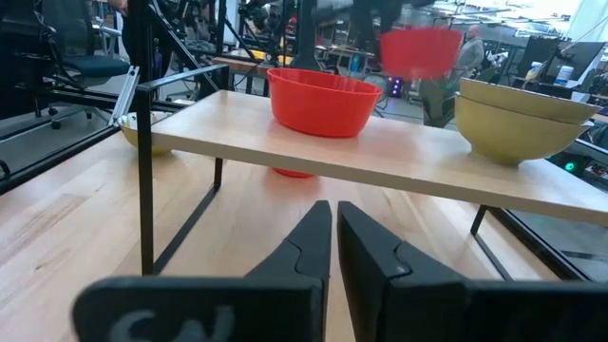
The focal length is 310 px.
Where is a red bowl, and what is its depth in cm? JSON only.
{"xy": [324, 103], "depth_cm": 27.9}
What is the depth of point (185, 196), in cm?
43.6
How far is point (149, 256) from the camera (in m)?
0.287
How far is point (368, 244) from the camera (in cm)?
7.4
